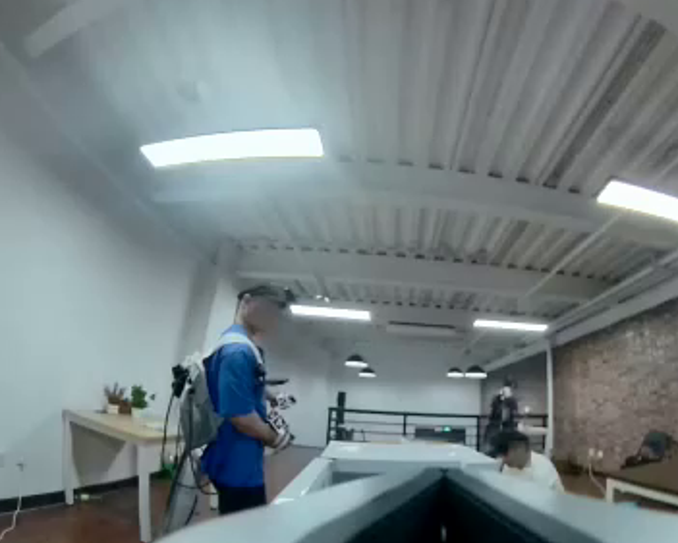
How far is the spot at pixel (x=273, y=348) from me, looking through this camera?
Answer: It's roughly 4.75 m from the lens.
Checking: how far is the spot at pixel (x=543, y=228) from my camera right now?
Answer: Close to 2.30 m.
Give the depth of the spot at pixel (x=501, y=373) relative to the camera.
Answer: Depth: 3.82 m.
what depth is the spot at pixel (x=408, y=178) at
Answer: Close to 2.00 m.
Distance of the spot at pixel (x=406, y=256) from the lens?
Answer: 3.27 m from the camera.
